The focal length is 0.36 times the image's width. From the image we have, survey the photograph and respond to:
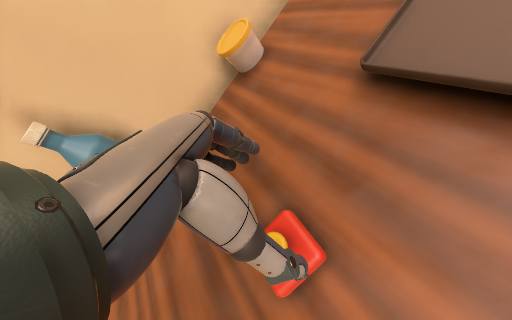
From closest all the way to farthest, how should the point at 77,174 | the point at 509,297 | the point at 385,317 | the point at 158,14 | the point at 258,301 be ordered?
1. the point at 77,174
2. the point at 509,297
3. the point at 385,317
4. the point at 258,301
5. the point at 158,14

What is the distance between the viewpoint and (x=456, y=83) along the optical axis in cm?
14.4

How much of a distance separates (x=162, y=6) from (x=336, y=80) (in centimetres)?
30.0

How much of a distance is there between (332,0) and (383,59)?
0.18 metres

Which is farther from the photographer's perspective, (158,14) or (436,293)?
(158,14)

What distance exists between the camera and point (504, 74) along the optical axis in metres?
0.13

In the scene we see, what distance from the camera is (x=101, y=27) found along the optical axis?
292 mm

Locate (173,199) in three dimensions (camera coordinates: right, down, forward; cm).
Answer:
(-2.9, 1.4, 7.0)

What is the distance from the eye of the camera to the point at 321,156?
21.1 centimetres

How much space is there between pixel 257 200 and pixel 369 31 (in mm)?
242

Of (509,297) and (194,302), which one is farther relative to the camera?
(194,302)

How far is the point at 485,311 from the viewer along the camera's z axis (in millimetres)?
112

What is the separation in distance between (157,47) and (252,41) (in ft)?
0.53

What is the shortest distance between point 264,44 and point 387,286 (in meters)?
0.39

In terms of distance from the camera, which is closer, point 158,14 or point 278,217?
point 278,217

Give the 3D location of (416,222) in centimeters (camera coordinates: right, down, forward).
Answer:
(11.7, 4.5, 14.5)

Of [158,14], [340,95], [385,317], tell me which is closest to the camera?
[385,317]

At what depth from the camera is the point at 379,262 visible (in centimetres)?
14.9

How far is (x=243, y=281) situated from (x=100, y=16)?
0.40 meters

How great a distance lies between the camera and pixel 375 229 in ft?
0.52

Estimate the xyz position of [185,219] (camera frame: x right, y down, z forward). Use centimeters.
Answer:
(-2.9, 2.5, 8.2)

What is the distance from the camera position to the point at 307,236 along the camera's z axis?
173mm

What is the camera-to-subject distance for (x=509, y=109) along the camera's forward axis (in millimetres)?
138
